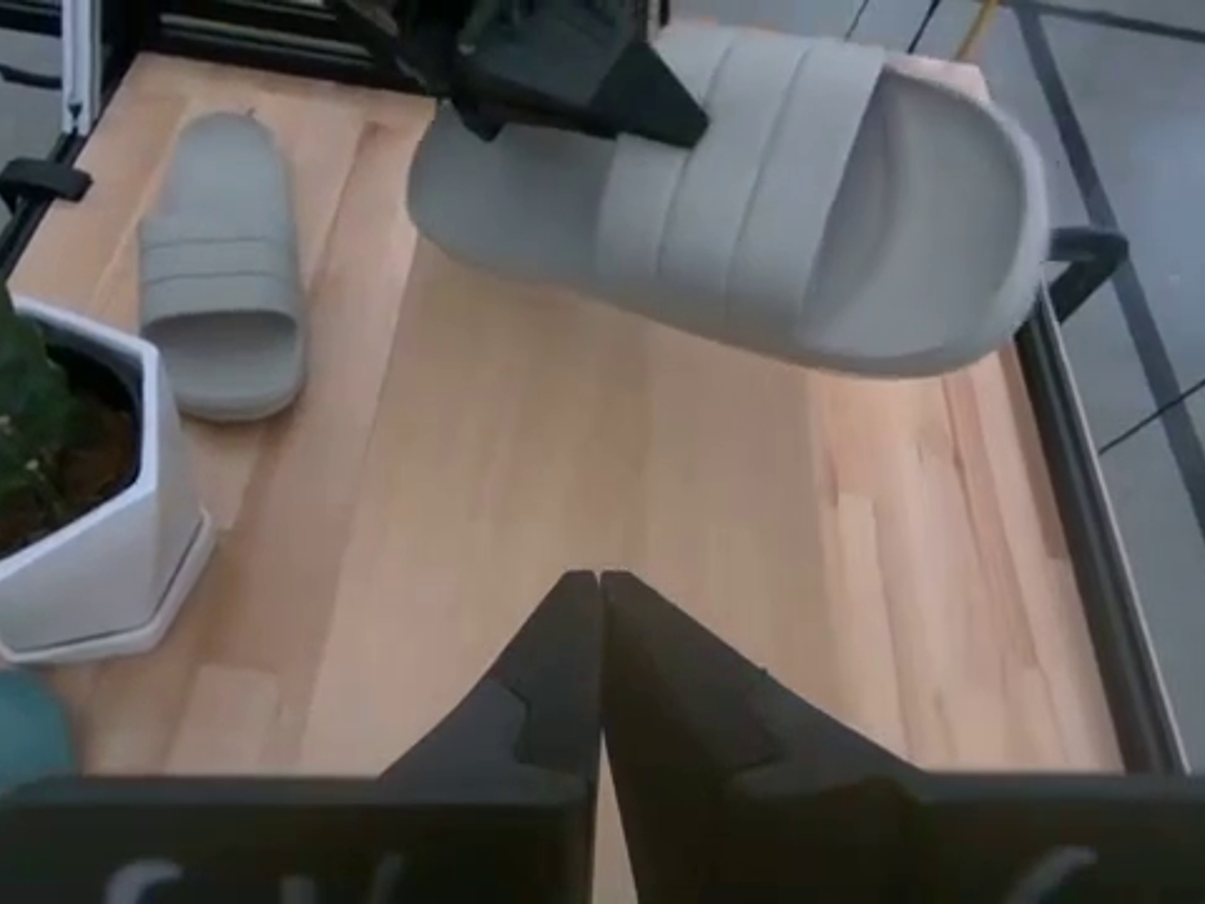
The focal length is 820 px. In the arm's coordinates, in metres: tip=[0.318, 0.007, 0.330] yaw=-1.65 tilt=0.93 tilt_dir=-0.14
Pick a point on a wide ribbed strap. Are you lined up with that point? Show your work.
Wide ribbed strap: pixel (714, 212)
Spot straight below the gripper: (494, 870)
Error right in the image ≈ 0.052 m
Error up in the image ≈ 0.156 m
Image right, in the arm's axes = (cos(yaw), sin(yaw)) = (cos(-1.65), sin(-1.65)) = (-0.079, -0.997)
Image up, in the arm's axes = (-sin(yaw), cos(yaw)) = (0.997, -0.079)
Move = error right * image right + error up * image up = 0.052 * (-0.079, -0.997) + 0.156 * (0.997, -0.079) = (0.151, -0.064) m
Goal = tip + move = (0.318, 0.007) + (0.151, -0.064) = (0.469, -0.057) m
Distance to move = sqrt(0.151^2 + (-0.064)^2) = 0.164 m
Lined up (within 0.02 m)? 0.164 >= 0.02, so no
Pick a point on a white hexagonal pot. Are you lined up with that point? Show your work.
White hexagonal pot: pixel (76, 601)
Spot straight below the gripper: (494, 870)
Error right in the image ≈ -0.192 m
Error up in the image ≈ 0.097 m
Image right, in the arm's axes = (cos(yaw), sin(yaw)) = (cos(-1.65), sin(-1.65)) = (-0.079, -0.997)
Image up, in the arm's axes = (-sin(yaw), cos(yaw)) = (0.997, -0.079)
Move = error right * image right + error up * image up = -0.192 * (-0.079, -0.997) + 0.097 * (0.997, -0.079) = (0.112, 0.184) m
Goal = tip + move = (0.318, 0.007) + (0.112, 0.184) = (0.430, 0.191) m
Distance to move = sqrt(0.112^2 + 0.184^2) = 0.215 m
Lined up (within 0.02 m)? 0.215 >= 0.02, so no
